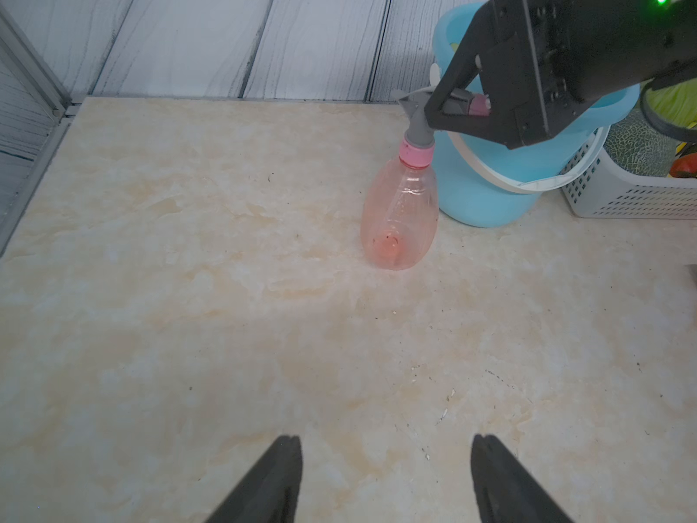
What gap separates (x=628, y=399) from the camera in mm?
287

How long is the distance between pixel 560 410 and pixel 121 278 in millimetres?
488

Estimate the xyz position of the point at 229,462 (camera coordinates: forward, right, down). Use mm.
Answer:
(256, -101, 163)

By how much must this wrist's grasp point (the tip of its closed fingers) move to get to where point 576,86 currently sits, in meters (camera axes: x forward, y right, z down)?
(0.046, 0.104, -0.137)

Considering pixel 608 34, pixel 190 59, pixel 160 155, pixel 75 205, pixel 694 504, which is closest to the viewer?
pixel 608 34

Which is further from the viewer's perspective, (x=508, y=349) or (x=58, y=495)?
(x=508, y=349)

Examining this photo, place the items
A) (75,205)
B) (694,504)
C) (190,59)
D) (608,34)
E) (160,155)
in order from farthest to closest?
(190,59) → (160,155) → (75,205) → (694,504) → (608,34)

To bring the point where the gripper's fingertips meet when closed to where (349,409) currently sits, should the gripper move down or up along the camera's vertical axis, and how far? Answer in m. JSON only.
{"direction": "down", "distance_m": 0.080}

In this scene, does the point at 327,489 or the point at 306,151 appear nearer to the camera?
the point at 327,489

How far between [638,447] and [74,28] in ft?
2.72

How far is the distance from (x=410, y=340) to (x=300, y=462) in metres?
0.24

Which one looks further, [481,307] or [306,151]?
[306,151]

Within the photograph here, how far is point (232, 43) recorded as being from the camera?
1.571 feet

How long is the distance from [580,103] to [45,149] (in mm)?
596

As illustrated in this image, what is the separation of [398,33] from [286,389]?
1.744ft

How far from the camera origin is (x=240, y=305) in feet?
1.08

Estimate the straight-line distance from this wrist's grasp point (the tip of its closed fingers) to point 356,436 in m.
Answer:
0.20

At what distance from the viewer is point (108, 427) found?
0.27m

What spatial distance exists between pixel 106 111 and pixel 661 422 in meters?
0.81

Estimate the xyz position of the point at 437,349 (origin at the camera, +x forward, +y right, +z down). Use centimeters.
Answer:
(31.1, 10.0, 9.2)

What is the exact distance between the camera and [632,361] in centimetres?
31.0

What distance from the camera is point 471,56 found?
169 millimetres

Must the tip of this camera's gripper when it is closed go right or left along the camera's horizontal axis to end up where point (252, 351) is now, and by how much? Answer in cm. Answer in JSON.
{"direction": "left", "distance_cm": 10.5}

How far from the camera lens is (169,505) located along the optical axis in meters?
0.24

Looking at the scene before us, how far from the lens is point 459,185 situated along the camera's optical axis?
34.3 centimetres

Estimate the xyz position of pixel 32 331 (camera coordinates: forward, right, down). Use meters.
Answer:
(0.311, -0.300, 0.063)

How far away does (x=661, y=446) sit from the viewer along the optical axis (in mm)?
264
